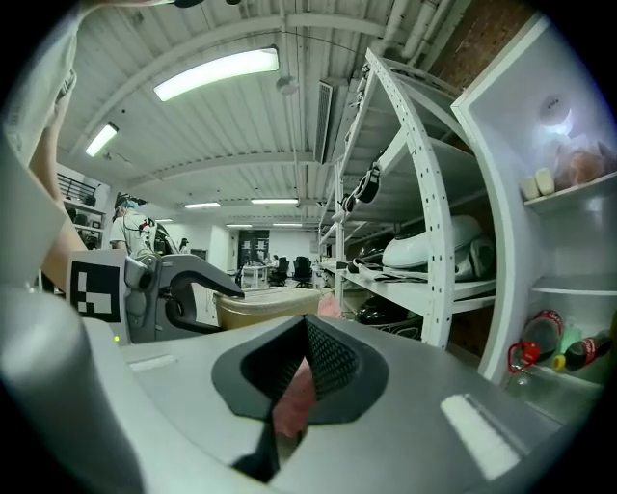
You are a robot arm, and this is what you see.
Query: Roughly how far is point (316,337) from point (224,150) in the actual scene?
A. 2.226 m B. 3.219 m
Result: B.
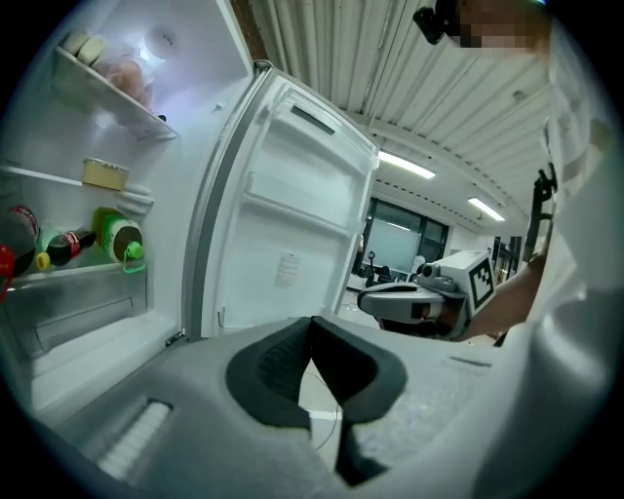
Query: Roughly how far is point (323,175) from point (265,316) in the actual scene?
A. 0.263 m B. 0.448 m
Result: B.
